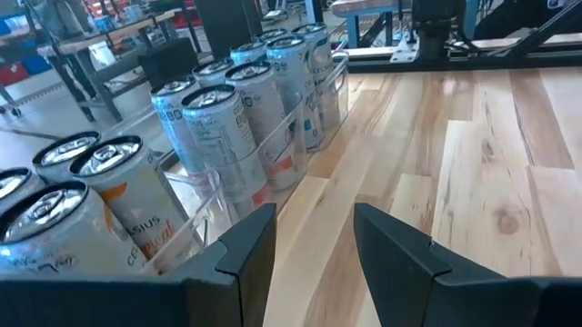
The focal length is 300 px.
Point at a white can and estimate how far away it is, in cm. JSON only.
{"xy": [115, 167], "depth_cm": 21.1}
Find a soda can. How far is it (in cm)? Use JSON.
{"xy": [53, 159], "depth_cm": 23.3}
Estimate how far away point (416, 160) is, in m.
0.395
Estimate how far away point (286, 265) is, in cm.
30.3
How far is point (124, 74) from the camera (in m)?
3.377
